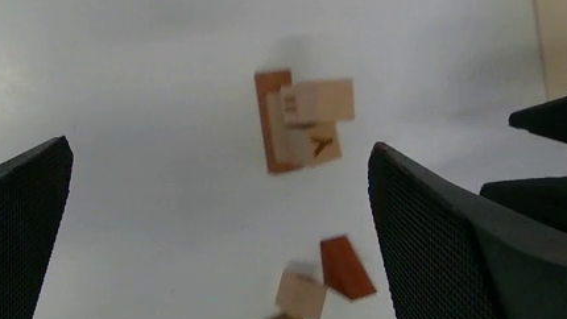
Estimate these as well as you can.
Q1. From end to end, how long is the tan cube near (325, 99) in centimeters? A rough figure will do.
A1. Around 6 cm.

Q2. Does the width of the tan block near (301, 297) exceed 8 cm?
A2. No.

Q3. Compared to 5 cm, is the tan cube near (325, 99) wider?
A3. No.

